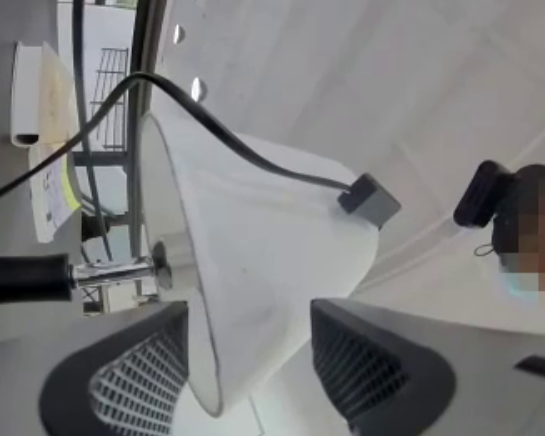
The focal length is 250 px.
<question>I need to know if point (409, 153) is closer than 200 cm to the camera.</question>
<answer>no</answer>
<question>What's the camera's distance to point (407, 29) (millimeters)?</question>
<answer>2190</answer>
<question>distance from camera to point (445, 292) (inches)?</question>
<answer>95.3</answer>
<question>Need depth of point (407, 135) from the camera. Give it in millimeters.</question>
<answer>2567</answer>
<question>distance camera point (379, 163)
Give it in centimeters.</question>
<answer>292.1</answer>
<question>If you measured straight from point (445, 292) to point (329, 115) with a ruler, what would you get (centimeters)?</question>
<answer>261.6</answer>
